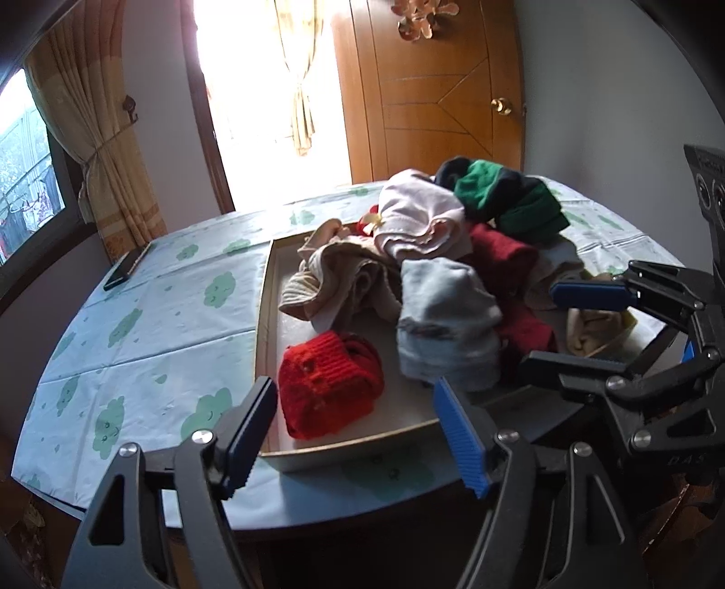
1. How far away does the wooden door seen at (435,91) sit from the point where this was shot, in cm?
77.9 centimeters.
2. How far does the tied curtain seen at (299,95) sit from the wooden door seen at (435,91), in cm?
136.1 centimeters.
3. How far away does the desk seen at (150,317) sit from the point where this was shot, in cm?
26.6 centimeters.
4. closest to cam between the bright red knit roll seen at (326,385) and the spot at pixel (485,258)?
The bright red knit roll seen at (326,385).
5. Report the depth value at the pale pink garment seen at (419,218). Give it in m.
0.203 meters.
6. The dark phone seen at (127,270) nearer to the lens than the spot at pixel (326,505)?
No.
